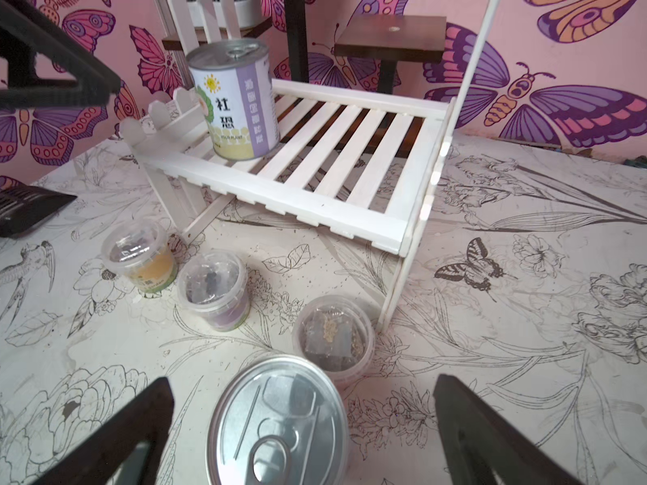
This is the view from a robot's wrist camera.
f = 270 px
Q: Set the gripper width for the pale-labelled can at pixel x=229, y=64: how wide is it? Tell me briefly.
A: Probably around 66 millimetres.
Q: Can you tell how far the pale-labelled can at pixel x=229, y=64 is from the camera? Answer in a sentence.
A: It's 224 millimetres away.
